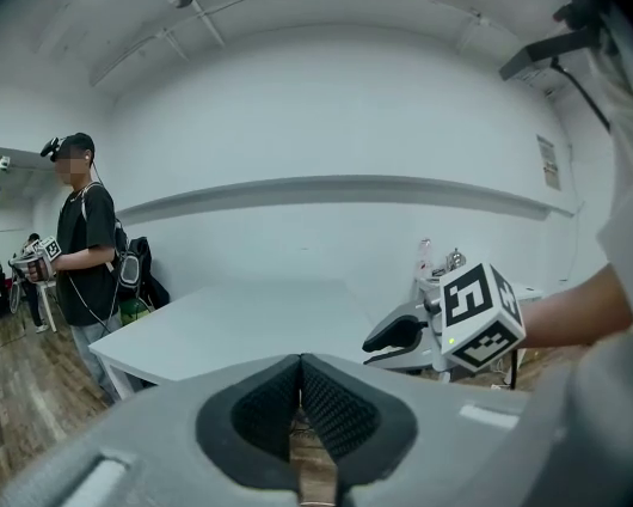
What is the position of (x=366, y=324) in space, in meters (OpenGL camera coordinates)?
(0.187, -0.261, -0.632)

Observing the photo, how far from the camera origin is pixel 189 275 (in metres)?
1.422

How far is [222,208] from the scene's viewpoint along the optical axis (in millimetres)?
1355

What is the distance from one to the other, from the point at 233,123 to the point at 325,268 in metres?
1.318

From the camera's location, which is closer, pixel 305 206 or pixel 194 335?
pixel 194 335

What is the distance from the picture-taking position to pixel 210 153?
3.825ft

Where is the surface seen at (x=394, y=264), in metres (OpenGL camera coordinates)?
(0.601, -0.081, -1.341)

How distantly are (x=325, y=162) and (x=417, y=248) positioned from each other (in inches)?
36.29

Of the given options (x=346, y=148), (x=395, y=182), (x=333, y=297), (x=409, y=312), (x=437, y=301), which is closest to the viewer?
(x=437, y=301)

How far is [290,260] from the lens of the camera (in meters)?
1.369

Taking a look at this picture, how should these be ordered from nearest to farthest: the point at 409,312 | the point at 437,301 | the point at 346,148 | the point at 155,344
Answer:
the point at 437,301
the point at 409,312
the point at 155,344
the point at 346,148

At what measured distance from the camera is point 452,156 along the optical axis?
1104mm

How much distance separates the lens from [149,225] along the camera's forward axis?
4.579 ft

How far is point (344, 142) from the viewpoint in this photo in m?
1.131

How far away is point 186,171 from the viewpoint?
1185 millimetres

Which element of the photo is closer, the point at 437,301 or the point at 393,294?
the point at 437,301

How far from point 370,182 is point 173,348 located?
4.808 ft

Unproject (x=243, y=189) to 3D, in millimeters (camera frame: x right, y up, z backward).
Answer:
(-572, 516, -1332)

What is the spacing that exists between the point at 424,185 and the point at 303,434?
73.18 inches

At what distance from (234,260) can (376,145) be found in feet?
4.465

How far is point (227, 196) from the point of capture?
4.411 feet

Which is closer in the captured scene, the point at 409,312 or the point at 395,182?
the point at 409,312

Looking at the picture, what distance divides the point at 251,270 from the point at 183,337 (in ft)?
3.007
